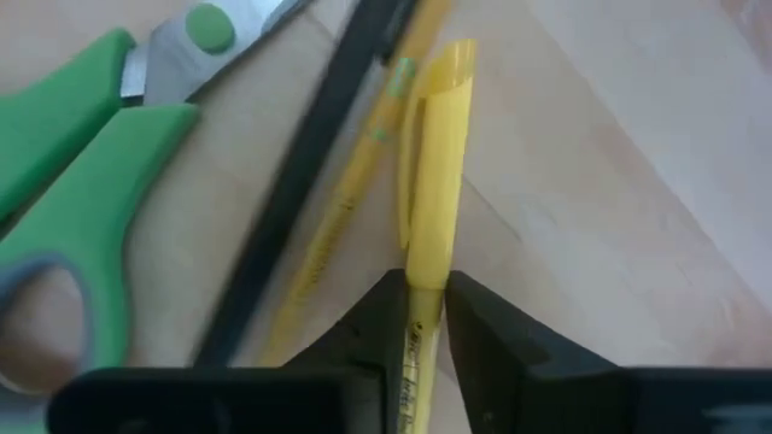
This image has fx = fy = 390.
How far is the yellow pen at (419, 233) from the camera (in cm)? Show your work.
True size ≈ 1.3 cm
Edge pixels: (399, 231), (454, 238)
Size in pixels = √((454 - 399)² + (238 - 231)²) = 55 px
Distance from the camera = focal length · true size / size in pixels = 390 · 1.3 / 55 = 9.2 cm
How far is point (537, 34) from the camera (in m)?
0.10
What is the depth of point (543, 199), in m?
0.11
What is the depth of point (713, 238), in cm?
11.8
